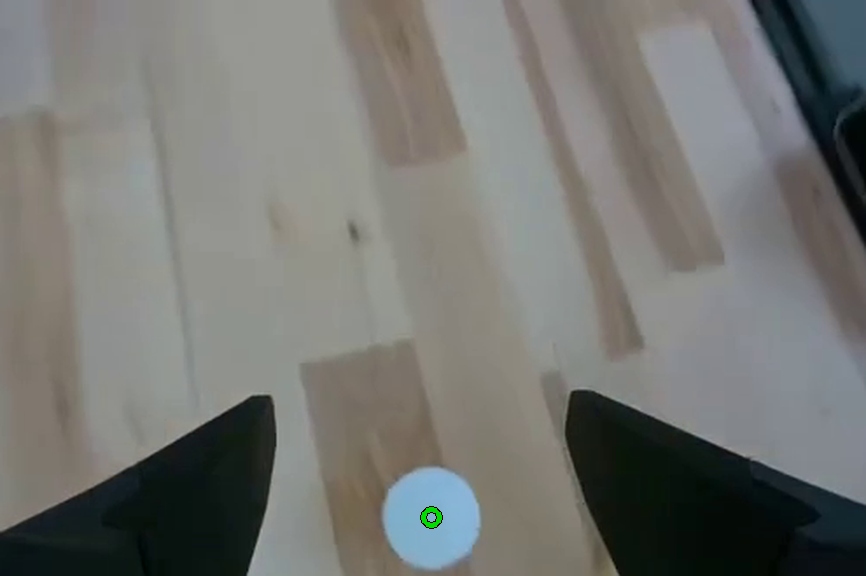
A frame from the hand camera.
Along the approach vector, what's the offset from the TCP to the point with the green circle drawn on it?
about 3.5 cm
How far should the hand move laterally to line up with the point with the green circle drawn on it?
right by 0.8 cm
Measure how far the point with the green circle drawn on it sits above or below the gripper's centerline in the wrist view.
down by 5.2 cm
